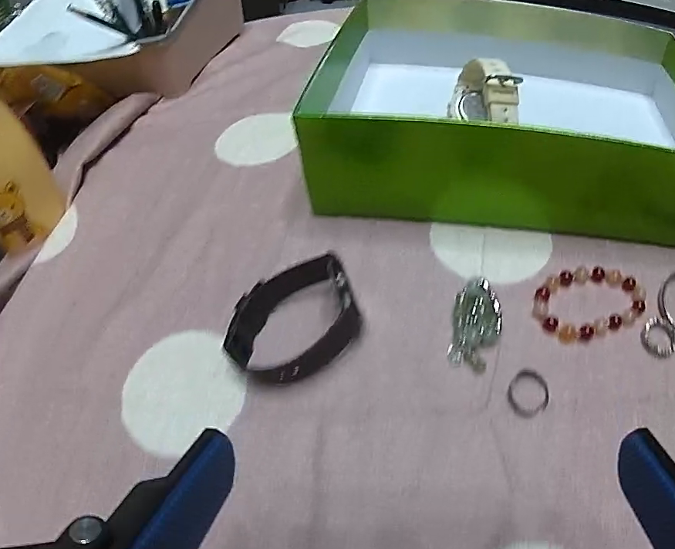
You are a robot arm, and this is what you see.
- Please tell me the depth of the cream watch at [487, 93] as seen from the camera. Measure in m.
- 0.271 m.
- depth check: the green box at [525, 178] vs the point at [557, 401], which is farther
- The green box at [525, 178].
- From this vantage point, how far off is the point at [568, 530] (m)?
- 0.161 m.
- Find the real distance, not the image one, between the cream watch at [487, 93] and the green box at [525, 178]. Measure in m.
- 0.071 m.
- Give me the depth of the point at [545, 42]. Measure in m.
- 0.349 m.
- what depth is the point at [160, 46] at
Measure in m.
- 0.382 m.
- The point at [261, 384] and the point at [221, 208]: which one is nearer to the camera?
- The point at [261, 384].
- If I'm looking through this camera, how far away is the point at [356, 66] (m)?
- 0.363 m.
